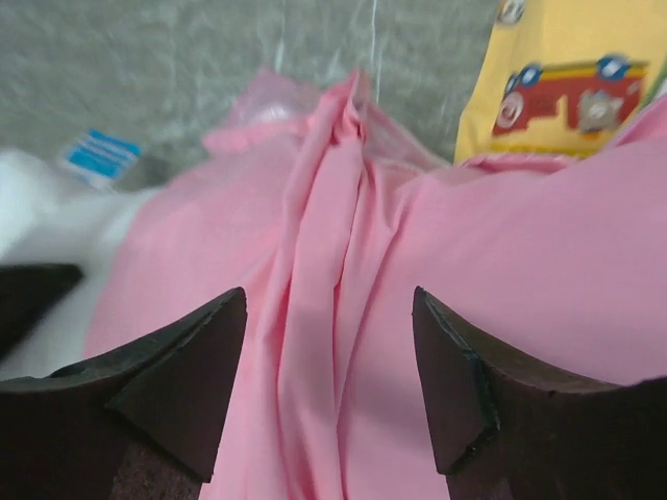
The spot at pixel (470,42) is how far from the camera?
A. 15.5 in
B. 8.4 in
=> A
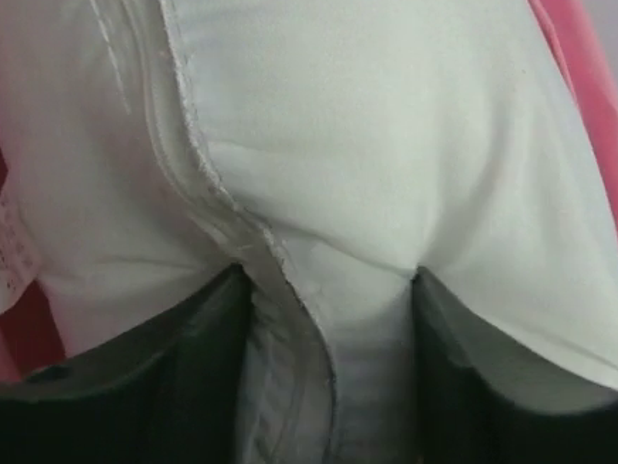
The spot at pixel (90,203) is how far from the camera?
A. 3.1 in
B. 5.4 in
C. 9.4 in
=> B
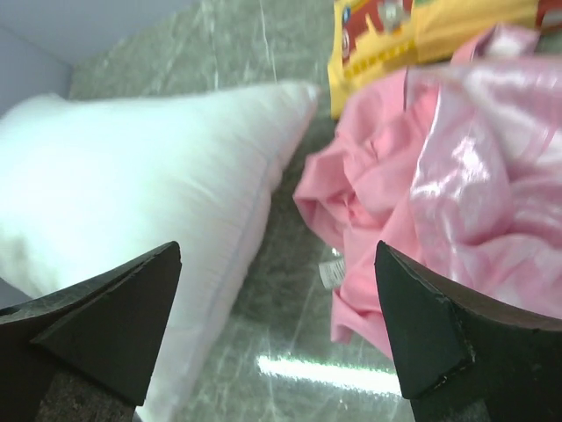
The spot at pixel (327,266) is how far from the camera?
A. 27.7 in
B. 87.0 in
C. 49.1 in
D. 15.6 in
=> D
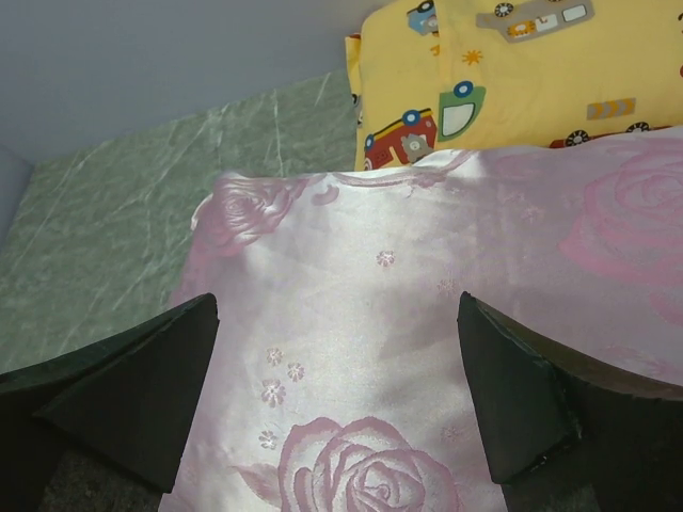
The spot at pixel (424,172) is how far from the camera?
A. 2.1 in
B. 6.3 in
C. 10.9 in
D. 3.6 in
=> C
